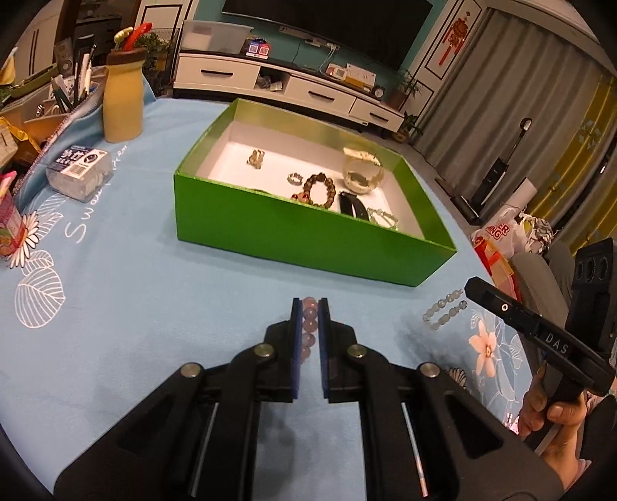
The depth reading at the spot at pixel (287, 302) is 20 centimeters.
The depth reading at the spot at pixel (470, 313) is 28 centimeters.
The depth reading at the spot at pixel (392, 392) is 6 centimeters.
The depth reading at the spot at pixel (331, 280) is 23 centimeters.
